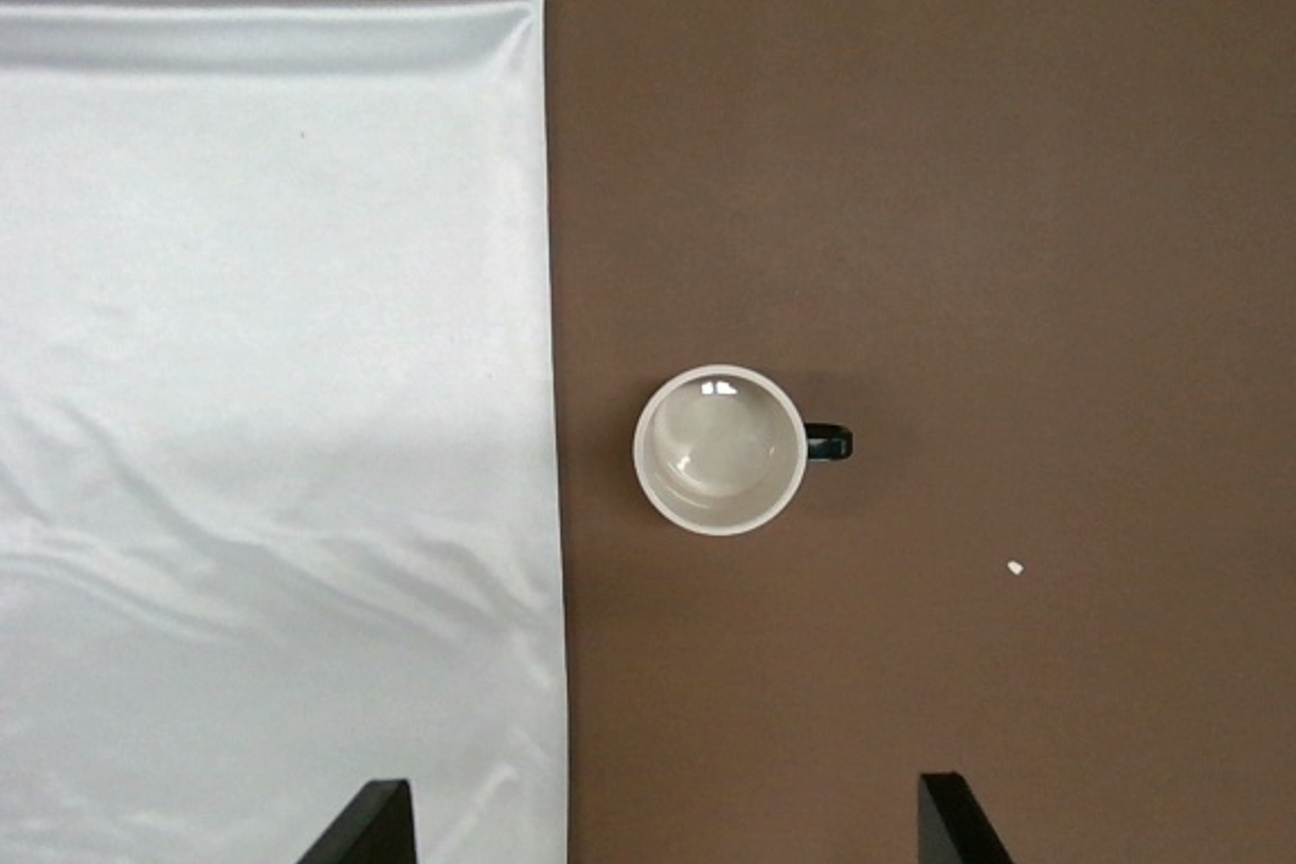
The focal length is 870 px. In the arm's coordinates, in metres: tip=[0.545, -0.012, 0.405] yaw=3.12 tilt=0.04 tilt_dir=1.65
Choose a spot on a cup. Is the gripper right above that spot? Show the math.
Cup: at (727, 446)
Going straight down, the gripper lands at: (700, 471)
Offset right in the image ≈ 0.018 m
Offset up in the image ≈ 0.015 m
Image right, in the arm's axes = (cos(yaw), sin(yaw)) = (cos(3.12), sin(3.12)) = (-1.000, 0.022)
Image up, in the arm's axes = (-sin(yaw), cos(yaw)) = (-0.022, -1.000)
Move = offset right · image right + offset up · image up = 0.018 · (-1.000, 0.022) + 0.015 · (-0.022, -1.000) = (-0.018, -0.015) m
Goal = tip + move = (0.545, -0.012) + (-0.018, -0.015) = (0.527, -0.027) m
Distance to move = √((-0.018)² + (-0.015)²) = 0.023 m
Lined up (within 0.02 m)? 0.023 ≥ 0.02, so no
